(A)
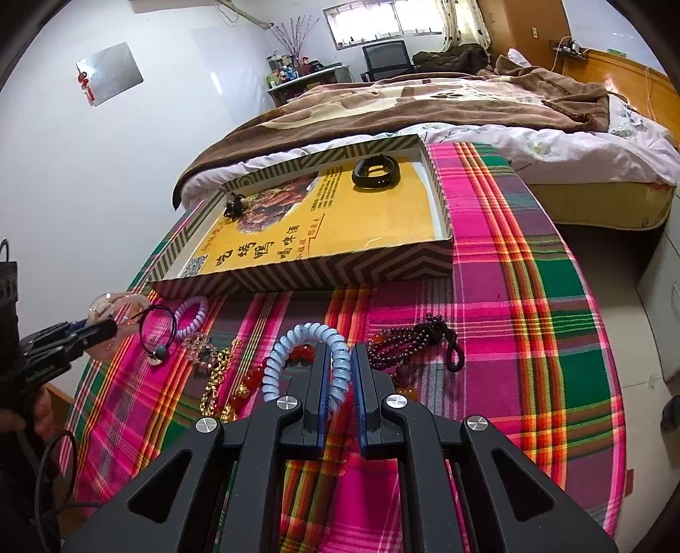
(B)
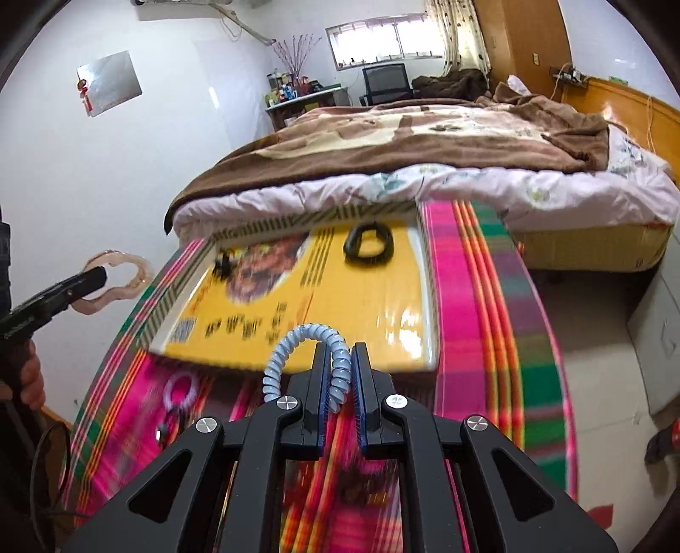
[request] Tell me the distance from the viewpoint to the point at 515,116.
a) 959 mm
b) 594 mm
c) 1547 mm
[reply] a) 959 mm
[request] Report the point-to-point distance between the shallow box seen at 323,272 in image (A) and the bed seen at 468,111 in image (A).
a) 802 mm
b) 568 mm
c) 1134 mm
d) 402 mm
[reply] a) 802 mm
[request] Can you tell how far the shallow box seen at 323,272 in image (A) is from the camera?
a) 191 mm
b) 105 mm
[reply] a) 191 mm
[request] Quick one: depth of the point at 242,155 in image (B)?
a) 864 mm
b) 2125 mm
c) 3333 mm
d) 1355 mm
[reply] a) 864 mm
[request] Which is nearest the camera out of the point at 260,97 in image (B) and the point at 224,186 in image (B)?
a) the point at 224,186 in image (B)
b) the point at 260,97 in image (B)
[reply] a) the point at 224,186 in image (B)
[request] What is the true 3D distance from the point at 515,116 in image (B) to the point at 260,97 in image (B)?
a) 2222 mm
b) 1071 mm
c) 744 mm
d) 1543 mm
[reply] a) 2222 mm
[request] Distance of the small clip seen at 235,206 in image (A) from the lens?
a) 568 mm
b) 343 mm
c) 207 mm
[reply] b) 343 mm
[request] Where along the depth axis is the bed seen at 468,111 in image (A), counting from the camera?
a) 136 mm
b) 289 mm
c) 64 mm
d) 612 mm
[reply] d) 612 mm
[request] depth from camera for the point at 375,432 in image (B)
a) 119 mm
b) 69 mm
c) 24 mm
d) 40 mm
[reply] b) 69 mm
